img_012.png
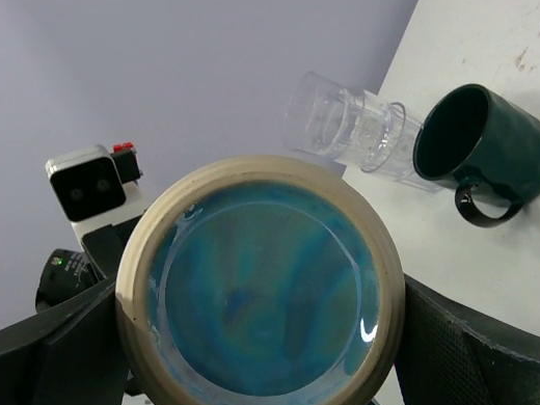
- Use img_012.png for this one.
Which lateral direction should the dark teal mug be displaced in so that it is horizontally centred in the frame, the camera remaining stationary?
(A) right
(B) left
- (B)
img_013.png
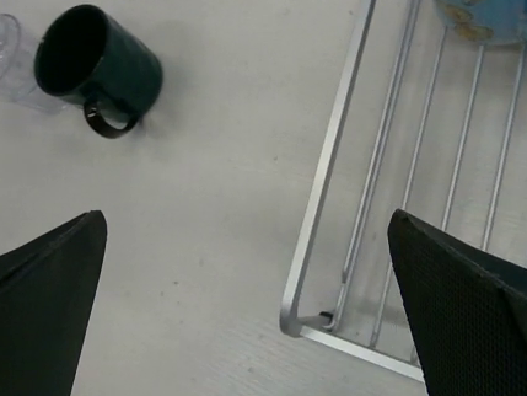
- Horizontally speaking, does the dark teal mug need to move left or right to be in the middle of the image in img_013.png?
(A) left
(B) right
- (B)
